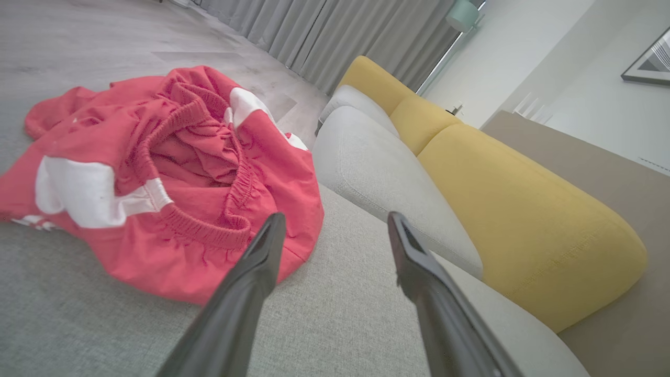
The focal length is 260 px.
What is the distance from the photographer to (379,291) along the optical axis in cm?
28.7

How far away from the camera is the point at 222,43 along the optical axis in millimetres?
2285

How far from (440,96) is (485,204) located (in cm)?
212.3

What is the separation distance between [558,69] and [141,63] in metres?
2.382

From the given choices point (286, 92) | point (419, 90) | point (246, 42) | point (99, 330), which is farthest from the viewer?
point (419, 90)

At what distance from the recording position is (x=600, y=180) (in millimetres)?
938

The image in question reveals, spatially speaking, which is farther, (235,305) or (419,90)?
(419,90)

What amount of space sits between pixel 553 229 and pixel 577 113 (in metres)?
1.277

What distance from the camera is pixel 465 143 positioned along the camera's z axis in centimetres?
131.0

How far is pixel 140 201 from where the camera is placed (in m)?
0.162

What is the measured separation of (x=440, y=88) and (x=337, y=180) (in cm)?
270.4

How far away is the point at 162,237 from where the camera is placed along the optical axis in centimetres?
16.6

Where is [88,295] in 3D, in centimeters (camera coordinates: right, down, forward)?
(-14.4, 5.6, 14.3)

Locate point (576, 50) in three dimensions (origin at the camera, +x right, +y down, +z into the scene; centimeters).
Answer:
(149.9, -93.2, 150.8)

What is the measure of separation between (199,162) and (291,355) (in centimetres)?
17.6

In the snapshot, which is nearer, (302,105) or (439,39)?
(302,105)

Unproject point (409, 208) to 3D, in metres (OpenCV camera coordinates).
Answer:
(0.198, 0.022, 0.689)

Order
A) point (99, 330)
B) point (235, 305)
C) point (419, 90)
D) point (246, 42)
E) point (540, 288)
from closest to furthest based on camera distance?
point (235, 305), point (99, 330), point (540, 288), point (246, 42), point (419, 90)

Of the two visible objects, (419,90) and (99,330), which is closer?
(99,330)

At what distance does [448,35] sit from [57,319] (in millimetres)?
4017

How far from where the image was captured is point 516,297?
2.376 ft

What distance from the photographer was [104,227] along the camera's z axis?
13.2 centimetres

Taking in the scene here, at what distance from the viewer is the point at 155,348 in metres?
0.143
